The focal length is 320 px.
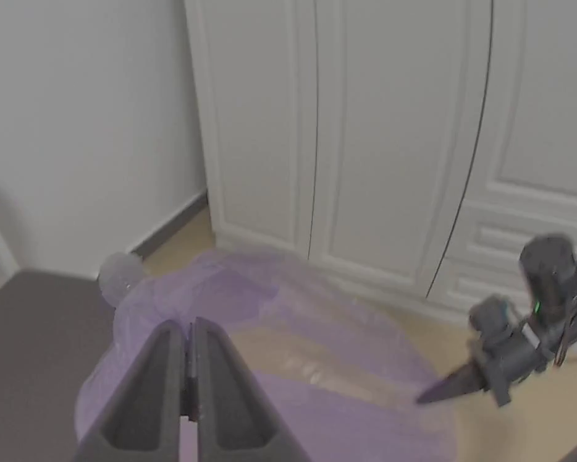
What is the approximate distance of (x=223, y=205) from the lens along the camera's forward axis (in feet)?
3.79

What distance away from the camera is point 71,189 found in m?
0.80

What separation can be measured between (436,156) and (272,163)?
18.03 inches

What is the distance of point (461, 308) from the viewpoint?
1017mm

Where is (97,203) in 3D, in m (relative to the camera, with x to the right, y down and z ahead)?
(-0.604, -0.071, 0.908)

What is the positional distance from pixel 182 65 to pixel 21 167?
2.478 ft

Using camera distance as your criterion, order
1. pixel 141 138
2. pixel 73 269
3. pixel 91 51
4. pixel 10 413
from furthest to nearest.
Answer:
1. pixel 141 138
2. pixel 73 269
3. pixel 91 51
4. pixel 10 413

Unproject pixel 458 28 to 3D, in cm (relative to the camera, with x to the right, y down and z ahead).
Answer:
(39.4, -39.6, 59.8)

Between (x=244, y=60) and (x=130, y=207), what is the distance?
2.153 feet

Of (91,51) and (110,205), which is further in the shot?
(110,205)

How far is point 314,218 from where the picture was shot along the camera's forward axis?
1033mm

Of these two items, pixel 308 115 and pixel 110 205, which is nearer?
pixel 308 115

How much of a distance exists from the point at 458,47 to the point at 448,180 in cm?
31.7

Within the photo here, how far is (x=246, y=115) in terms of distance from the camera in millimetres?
910

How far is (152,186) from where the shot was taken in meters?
1.14

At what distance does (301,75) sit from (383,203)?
407 mm

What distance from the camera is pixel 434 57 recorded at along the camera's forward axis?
654 millimetres

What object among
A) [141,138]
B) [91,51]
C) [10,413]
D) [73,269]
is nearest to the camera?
[10,413]

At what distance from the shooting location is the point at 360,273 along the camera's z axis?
1.09m

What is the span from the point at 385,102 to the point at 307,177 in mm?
309

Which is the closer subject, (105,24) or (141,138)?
(105,24)

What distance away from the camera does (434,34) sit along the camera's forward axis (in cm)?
62.4

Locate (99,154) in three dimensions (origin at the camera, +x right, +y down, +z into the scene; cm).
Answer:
(-58.0, -22.3, 85.9)
